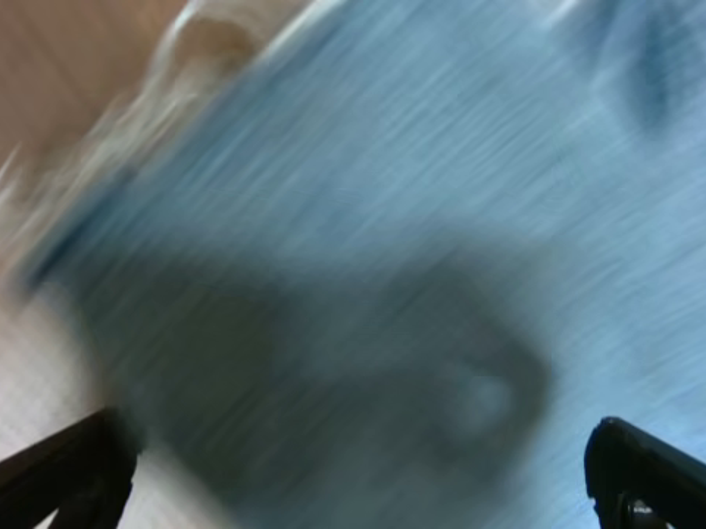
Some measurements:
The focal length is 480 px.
(1) Which would the camera see as farther away: the point at (140,124) or the point at (509,379)?
Options: the point at (509,379) | the point at (140,124)
Solution: the point at (509,379)
(2) Please determine whether the point at (689,498) is closer to the camera than the point at (93,319).
Options: No | Yes
Solution: Yes
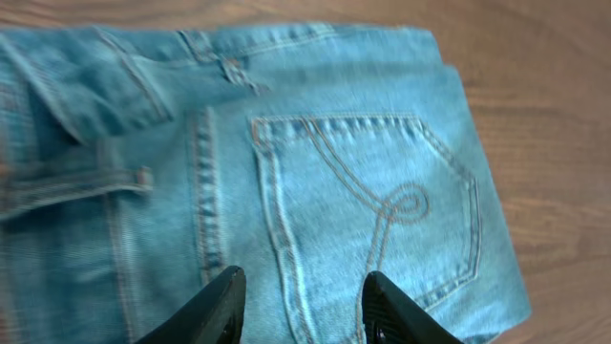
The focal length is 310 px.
(3) Which would the camera see as farther away: the point at (280,312) or the point at (166,253)?
Options: the point at (166,253) | the point at (280,312)
Solution: the point at (280,312)
(4) Please determine whether the point at (253,130) is closer to the camera than the point at (90,74).
Options: Yes | No
Solution: No
